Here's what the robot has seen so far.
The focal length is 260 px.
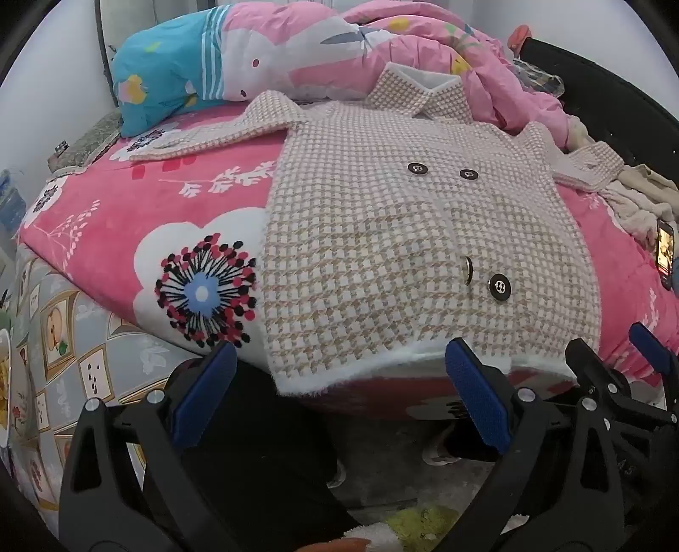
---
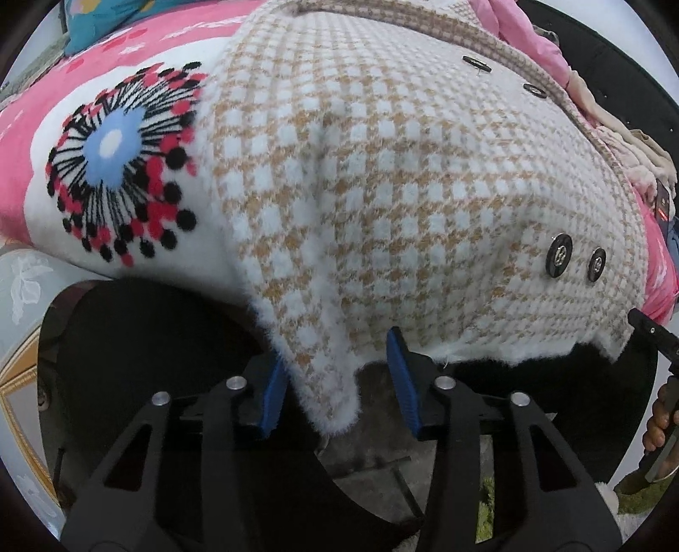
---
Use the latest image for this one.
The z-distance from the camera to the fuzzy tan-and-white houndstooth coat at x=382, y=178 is 3.5 inches.
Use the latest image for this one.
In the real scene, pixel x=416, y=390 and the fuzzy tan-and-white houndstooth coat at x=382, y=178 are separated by 2.9 inches, point to point.
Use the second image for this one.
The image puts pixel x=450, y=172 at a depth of 3.7 inches.
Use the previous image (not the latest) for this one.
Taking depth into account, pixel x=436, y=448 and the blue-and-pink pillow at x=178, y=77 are 45.1 inches apart.
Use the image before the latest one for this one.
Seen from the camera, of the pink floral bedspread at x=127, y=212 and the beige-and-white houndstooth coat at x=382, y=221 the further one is the pink floral bedspread.
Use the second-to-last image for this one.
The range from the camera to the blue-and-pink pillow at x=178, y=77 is 17.3 inches.
